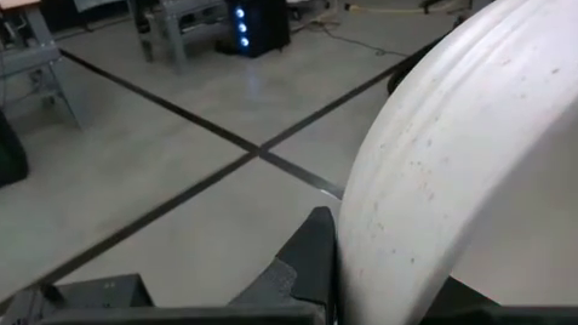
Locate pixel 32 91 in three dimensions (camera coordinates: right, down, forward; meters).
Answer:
(-1.655, -0.457, 2.560)

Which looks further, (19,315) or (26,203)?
(26,203)

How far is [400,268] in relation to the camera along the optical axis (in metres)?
0.061

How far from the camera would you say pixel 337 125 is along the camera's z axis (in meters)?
2.040

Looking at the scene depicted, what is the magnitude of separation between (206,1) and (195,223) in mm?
1723

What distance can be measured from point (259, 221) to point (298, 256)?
1467 millimetres

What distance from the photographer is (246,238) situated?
4.787 feet

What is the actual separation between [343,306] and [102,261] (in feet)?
5.141

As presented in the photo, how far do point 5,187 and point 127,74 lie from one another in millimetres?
1341

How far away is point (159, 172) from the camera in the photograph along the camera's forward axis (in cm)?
188.1

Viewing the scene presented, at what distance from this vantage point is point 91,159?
205.3cm

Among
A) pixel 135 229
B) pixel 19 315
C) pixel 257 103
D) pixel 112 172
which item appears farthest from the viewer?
pixel 257 103

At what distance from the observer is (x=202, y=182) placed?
5.848ft

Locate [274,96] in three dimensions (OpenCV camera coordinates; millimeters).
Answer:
(-87, -402, 2395)

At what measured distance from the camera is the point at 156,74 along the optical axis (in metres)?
2.936

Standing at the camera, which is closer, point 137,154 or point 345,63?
point 137,154

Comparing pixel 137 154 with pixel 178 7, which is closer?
pixel 137 154

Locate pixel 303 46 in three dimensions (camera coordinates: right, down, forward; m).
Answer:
(0.117, -0.911, 3.083)

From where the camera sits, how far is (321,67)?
2.706 meters

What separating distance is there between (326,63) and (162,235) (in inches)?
68.01

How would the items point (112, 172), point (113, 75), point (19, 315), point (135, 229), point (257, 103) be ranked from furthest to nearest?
point (113, 75) → point (257, 103) → point (112, 172) → point (135, 229) → point (19, 315)

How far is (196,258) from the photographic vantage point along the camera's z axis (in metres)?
1.404

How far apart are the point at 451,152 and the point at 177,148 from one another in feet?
6.815
